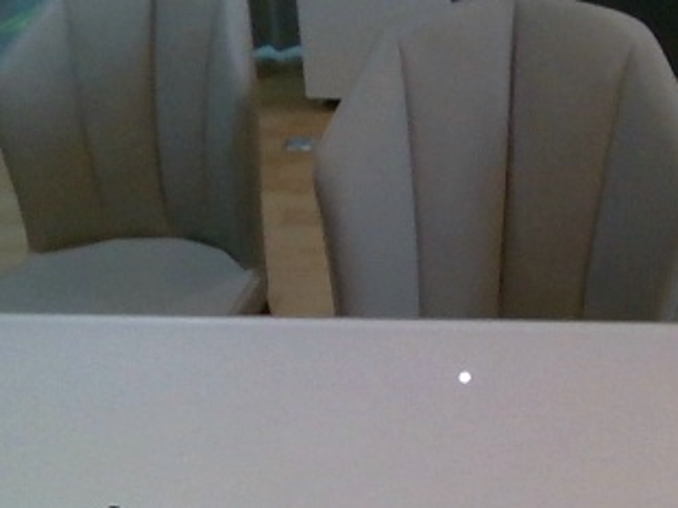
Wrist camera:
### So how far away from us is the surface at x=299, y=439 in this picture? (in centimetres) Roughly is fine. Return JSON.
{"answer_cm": 68}

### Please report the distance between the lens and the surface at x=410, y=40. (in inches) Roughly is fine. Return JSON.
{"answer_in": 41}

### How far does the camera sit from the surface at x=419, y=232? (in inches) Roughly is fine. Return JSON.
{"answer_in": 42}

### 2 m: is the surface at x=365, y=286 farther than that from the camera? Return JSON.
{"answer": false}

